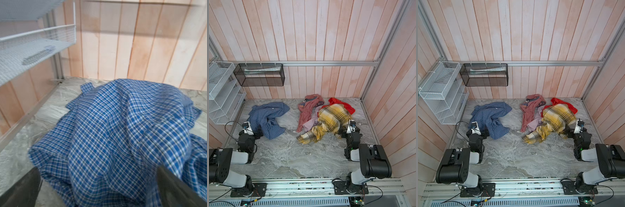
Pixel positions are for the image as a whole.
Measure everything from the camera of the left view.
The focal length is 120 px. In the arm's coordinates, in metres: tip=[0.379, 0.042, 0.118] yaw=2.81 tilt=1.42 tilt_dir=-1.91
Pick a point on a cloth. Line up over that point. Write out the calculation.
Cloth: pixel (124, 128)
Going straight down, the gripper lands at: (96, 205)
Offset right in the picture ≈ 0.033 m
Offset up in the picture ≈ 0.055 m
Picture right, in the arm's axes = (cos(yaw), sin(yaw)) = (cos(2.81), sin(2.81)) = (-0.946, 0.326)
Picture up, in the arm's axes = (-sin(yaw), cos(yaw)) = (-0.326, -0.946)
Move = offset right × picture right + offset up × picture up = 0.033 × (-0.946, 0.326) + 0.055 × (-0.326, -0.946) = (-0.049, -0.041) m
Goal = tip + move = (0.379, 0.042) + (-0.049, -0.041) = (0.330, 0.001) m
Distance to move = √((-0.049)² + (-0.041)²) = 0.064 m
Lined up already (within 0.02 m)? 0.064 ≥ 0.02, so no
